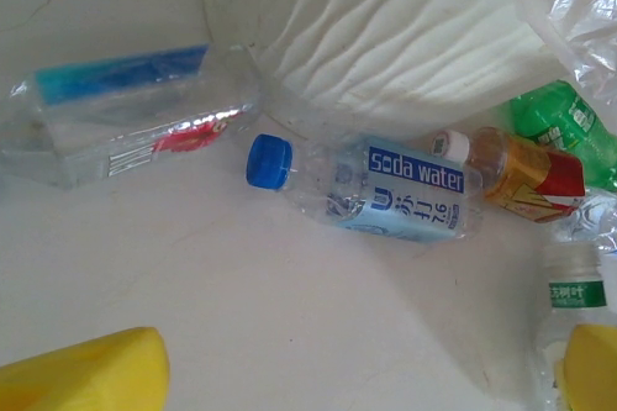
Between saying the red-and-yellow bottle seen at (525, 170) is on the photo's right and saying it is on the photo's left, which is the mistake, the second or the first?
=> The second.
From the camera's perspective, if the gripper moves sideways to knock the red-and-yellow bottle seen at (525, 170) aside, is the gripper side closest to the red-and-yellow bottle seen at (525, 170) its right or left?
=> Right.
